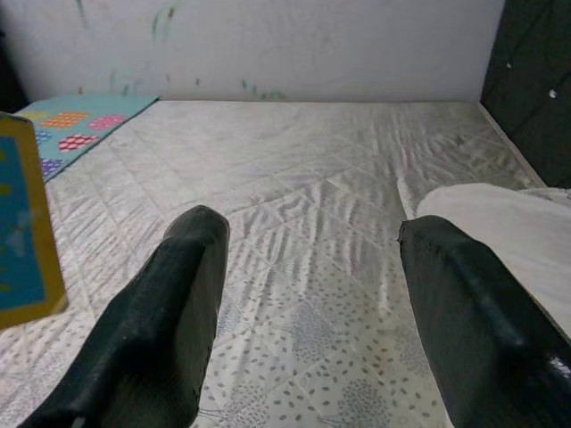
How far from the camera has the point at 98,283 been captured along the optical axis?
634 millimetres

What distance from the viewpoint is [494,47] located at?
3.543 ft

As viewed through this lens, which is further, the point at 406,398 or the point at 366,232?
the point at 366,232

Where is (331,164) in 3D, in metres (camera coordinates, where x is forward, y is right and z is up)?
(0.923, 0.118, 0.119)

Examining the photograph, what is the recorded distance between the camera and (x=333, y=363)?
491mm

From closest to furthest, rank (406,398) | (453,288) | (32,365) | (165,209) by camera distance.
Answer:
(453,288), (406,398), (32,365), (165,209)

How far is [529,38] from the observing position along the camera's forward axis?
88.9 cm

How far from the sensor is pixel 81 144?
110.6 cm

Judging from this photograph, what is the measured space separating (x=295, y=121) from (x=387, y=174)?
404mm

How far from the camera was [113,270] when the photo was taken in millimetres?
657

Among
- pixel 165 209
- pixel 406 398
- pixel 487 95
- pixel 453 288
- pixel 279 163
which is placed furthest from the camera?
pixel 487 95

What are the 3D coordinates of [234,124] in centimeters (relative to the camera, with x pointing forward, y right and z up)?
(117.2, -16.2, 28.0)

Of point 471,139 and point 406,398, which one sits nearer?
point 406,398

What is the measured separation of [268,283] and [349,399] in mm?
223

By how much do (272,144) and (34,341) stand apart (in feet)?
2.32

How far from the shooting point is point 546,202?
51.2 centimetres

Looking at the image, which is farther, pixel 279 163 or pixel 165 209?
pixel 279 163

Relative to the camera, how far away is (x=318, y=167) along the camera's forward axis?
915mm

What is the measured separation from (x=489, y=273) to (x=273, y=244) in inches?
24.66

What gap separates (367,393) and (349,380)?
0.087 ft

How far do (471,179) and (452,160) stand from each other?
9.0 centimetres

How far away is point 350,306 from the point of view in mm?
569

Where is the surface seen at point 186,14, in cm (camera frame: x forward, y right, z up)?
(123.6, -33.5, 66.9)
